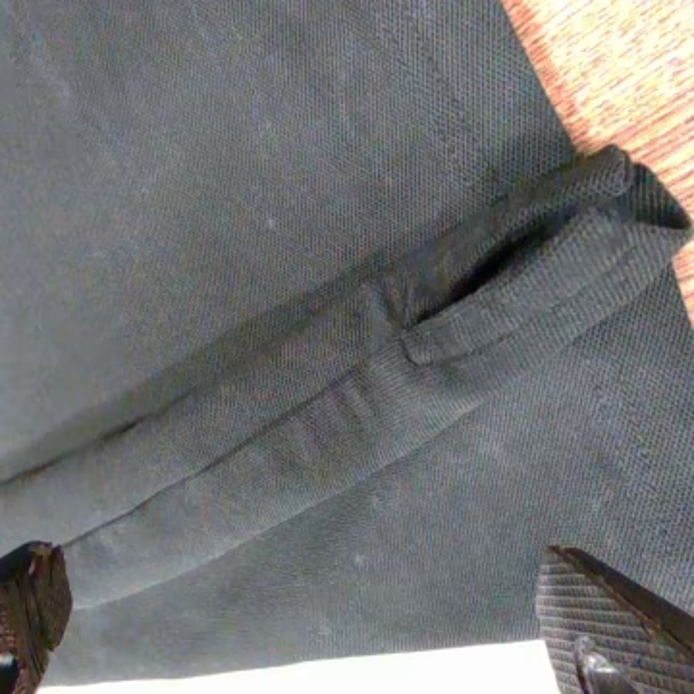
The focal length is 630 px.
Distance the end effector must still advance to come level with the black fabric at pixel 182,295? No need to be exact. -> 8 centimeters.
Is the arm lined up on the black fabric at pixel 182,295, give or take 2.2 centimeters? Return a boolean. -> False
